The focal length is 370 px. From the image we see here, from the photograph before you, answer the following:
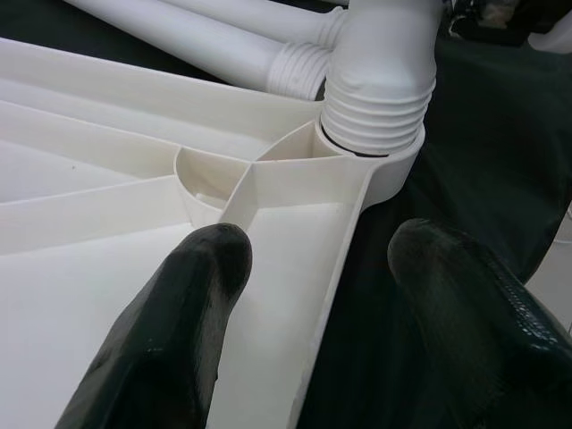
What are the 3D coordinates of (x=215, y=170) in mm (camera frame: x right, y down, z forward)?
(-42, -24, 203)

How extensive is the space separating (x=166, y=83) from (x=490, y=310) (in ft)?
0.806

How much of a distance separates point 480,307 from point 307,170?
139mm

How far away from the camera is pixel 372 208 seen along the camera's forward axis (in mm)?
231

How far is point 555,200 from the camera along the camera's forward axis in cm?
24.3

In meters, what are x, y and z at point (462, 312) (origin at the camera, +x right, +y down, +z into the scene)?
(0.032, 0.019, 0.068)

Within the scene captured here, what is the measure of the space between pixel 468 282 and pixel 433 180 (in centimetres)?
19.4

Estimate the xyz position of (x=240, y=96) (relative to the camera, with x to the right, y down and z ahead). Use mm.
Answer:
(-33, -76, 237)

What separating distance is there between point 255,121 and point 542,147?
0.216 m

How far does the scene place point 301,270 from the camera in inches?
7.26

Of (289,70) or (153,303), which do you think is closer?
(153,303)

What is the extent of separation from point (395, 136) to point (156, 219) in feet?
0.437

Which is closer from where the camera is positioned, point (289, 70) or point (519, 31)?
point (519, 31)

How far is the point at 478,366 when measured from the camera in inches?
2.49

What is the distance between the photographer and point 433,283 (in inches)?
3.15

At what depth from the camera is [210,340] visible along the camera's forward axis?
70 millimetres

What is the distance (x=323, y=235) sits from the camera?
7.77 inches

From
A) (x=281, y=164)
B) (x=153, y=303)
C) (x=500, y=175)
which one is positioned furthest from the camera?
(x=500, y=175)

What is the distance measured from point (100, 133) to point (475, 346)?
22.1cm

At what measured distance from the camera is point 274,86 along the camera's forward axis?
257mm

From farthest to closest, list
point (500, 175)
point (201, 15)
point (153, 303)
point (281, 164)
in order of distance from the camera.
point (201, 15)
point (500, 175)
point (281, 164)
point (153, 303)

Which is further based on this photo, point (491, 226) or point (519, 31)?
point (491, 226)

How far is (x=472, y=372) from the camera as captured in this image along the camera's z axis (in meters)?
0.065
